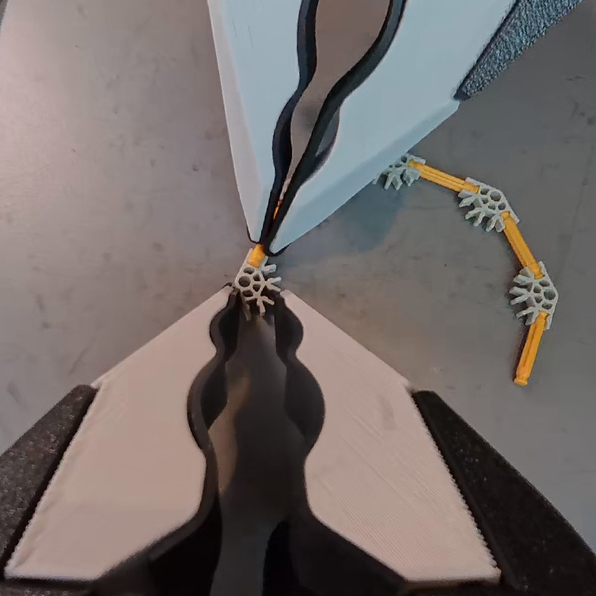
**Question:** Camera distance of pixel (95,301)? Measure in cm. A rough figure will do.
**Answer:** 15 cm

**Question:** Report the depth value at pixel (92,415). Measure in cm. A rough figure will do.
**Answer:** 9 cm

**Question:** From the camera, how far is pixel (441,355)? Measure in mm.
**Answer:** 159 mm

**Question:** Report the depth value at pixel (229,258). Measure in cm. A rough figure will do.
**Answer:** 16 cm

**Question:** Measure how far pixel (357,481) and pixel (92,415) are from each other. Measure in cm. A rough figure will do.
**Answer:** 5 cm

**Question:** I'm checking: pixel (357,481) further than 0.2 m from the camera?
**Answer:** No

